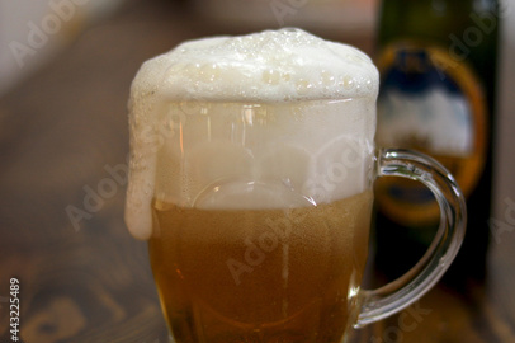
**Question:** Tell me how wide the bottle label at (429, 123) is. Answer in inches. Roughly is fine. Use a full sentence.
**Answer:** The estimated width of the bottle label at (429, 123) is 2 in.

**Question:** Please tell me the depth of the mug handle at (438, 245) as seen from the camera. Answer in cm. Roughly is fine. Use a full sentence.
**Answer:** From the lens, the mug handle at (438, 245) is about 54 cm away.

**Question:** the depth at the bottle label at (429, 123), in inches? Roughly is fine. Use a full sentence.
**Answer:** Measured from the camera, the bottle label at (429, 123) is 26 in away.

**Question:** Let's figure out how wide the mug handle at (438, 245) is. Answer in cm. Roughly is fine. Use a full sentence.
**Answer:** The width across the mug handle at (438, 245) works out to 4 cm.

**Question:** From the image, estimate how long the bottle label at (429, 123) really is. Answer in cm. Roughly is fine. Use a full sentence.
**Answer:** Physically, the bottle label at (429, 123) is about 9 cm in length.

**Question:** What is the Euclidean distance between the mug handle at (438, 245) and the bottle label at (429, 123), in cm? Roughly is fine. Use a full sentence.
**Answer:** The mug handle at (438, 245) and the bottle label at (429, 123) sit about 14 cm from each other.

